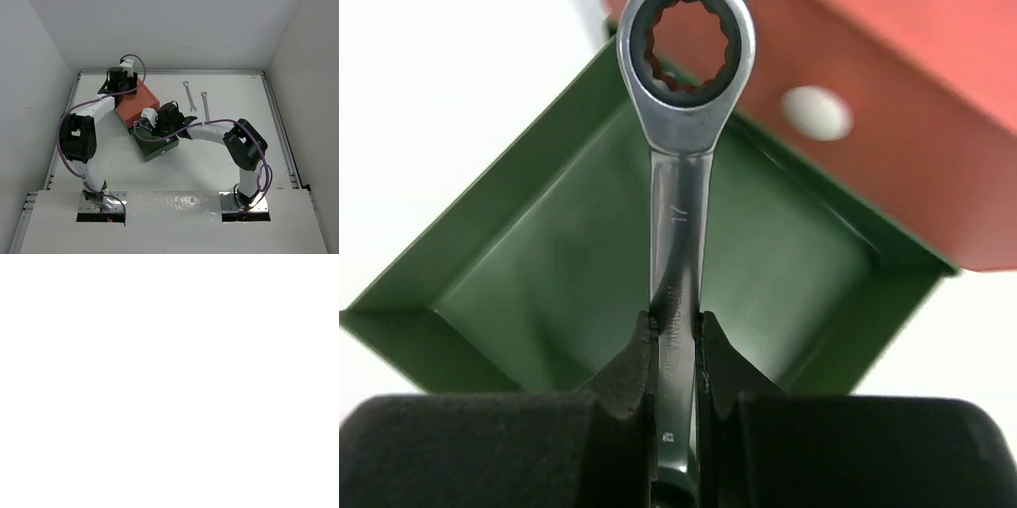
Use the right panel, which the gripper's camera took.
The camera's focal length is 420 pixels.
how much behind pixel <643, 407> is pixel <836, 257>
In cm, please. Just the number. 16.7
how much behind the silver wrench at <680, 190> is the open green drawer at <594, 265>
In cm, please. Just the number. 12.0
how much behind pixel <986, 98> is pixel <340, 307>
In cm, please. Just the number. 12.0
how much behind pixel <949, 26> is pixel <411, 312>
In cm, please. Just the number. 9.4
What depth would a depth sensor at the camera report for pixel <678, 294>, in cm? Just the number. 12.6
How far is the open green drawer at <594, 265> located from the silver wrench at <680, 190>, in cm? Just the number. 13.2
